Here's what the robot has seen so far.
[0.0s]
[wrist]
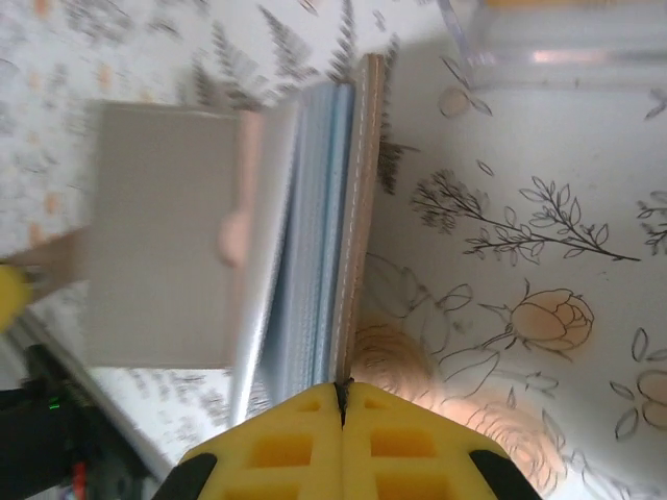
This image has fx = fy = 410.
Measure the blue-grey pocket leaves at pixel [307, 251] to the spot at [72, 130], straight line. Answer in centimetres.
26.7 cm.
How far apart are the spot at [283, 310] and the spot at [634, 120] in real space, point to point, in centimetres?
10.1 cm.
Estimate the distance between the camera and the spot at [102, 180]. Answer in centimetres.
15.9 cm.
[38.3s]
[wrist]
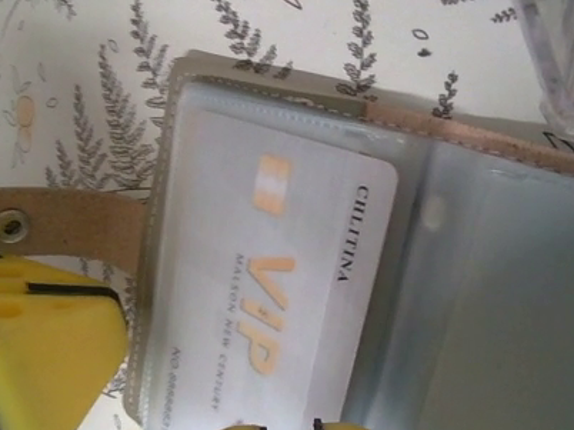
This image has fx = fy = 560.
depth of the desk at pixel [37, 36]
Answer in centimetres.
19.0 cm.
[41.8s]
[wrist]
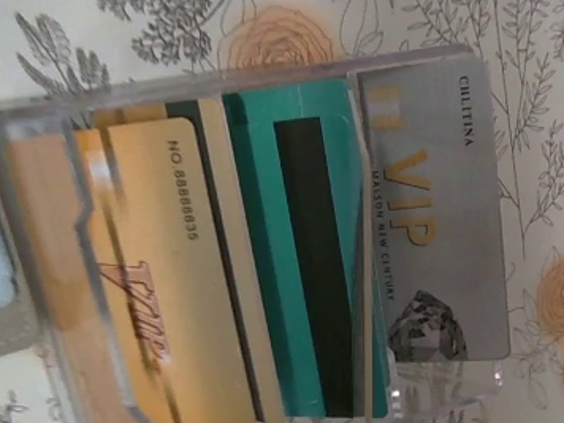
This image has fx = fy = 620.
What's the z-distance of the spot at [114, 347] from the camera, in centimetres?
18.0 cm.
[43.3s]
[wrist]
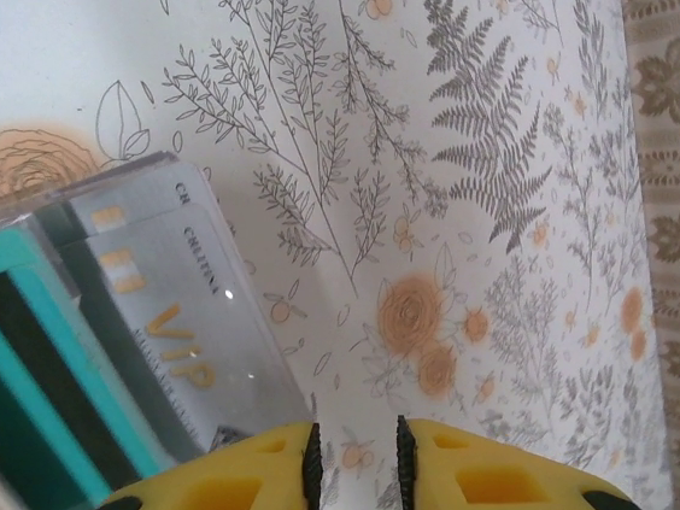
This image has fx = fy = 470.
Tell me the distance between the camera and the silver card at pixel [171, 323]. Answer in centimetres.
12.3 cm.
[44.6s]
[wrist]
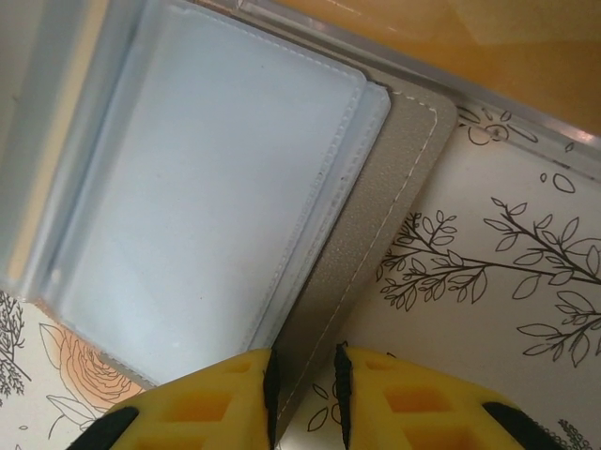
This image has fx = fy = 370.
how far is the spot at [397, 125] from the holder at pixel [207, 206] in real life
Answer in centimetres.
4.8 cm.
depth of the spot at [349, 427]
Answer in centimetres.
8.8 cm.
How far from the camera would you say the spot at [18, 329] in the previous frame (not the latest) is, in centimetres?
10.9 cm.
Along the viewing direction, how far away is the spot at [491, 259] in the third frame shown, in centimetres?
16.6 cm.
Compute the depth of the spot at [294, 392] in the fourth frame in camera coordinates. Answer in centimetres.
13.6 cm.
